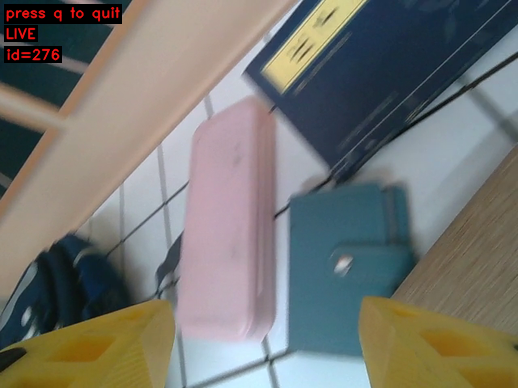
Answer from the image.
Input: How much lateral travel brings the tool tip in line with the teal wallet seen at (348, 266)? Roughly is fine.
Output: Approximately 51 millimetres right.
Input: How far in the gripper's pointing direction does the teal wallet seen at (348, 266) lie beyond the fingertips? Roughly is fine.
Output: That'd be 85 millimetres.
